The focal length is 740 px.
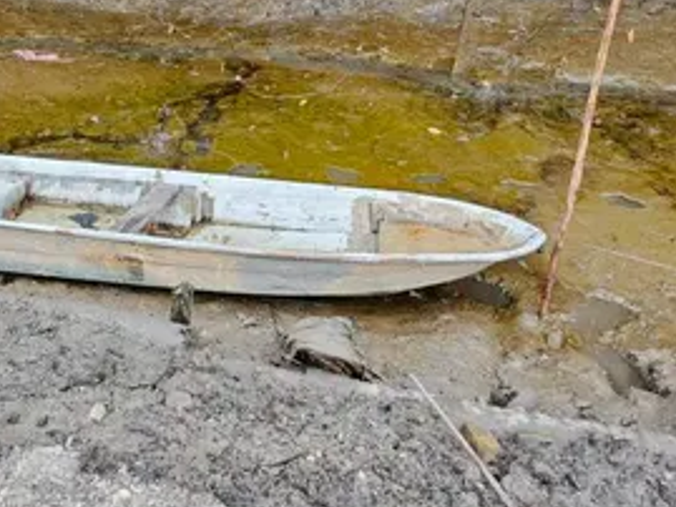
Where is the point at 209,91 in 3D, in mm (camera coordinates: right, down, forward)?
(-1199, -1508, 6669)

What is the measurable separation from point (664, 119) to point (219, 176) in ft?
13.3

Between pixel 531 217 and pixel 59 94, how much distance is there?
4.18 m

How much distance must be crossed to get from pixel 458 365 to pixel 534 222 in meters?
1.52

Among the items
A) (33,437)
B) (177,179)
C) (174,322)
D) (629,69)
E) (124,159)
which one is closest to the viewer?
(33,437)

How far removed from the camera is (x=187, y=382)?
3.28 metres

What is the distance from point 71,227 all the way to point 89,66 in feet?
11.2

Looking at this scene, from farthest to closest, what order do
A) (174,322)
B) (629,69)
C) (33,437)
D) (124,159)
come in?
(629,69) > (124,159) > (174,322) > (33,437)

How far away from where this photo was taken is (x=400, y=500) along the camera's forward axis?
110 inches

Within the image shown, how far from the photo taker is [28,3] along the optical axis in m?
8.50

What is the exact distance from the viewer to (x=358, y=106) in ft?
21.6

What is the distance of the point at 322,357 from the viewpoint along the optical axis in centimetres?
350

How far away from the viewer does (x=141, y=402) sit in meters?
3.11

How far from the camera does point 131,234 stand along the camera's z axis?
3.85 meters

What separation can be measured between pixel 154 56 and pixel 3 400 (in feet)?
16.6

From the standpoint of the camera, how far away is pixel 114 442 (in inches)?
112

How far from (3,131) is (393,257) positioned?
3.77 metres

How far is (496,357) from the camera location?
4042 millimetres

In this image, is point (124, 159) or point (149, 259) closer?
point (149, 259)

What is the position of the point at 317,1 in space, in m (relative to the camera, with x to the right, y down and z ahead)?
(-0.25, -2.99, 8.51)

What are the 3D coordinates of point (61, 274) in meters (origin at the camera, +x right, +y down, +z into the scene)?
(-1.55, 0.12, 4.02)

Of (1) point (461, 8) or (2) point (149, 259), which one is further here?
(1) point (461, 8)

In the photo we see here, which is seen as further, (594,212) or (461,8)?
(461,8)
